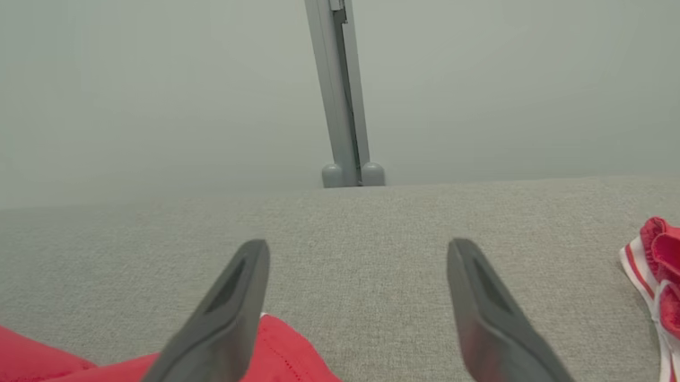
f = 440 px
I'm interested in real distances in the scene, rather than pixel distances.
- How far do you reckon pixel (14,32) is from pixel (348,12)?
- Roughly 57.1cm
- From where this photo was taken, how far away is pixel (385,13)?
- Roughly 64.5cm
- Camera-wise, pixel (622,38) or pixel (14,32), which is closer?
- Pixel (622,38)
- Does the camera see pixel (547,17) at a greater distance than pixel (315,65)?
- No
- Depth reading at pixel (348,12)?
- Roughly 65.5cm
